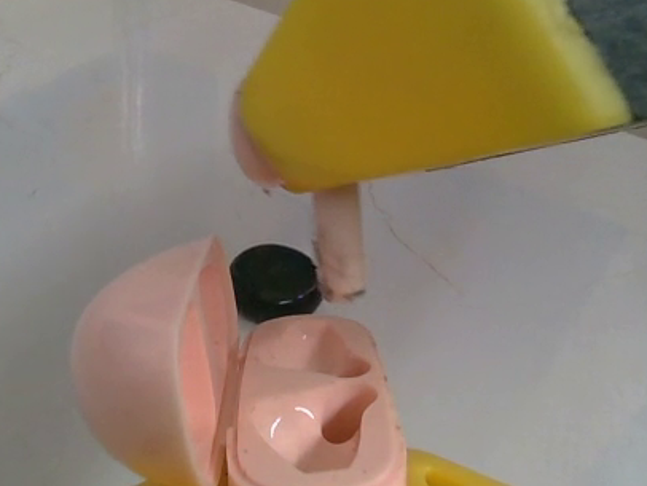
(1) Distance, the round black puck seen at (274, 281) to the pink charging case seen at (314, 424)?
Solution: 9.0 inches
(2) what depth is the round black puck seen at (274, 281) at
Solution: 12.1 inches
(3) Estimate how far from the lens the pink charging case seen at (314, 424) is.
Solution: 3.1 inches
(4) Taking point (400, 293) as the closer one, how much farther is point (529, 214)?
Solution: 3.6 inches
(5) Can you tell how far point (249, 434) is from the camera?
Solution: 2.8 inches
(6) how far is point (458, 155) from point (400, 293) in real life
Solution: 11.3 inches
